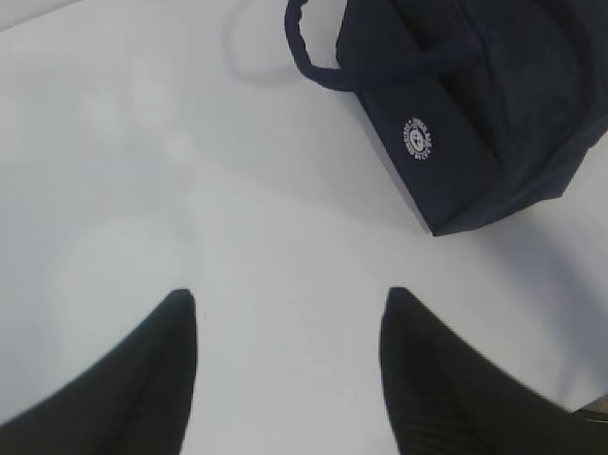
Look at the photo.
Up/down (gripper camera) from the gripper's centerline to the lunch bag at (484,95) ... up
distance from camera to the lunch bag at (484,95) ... 31.5 cm
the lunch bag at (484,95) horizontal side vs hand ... right
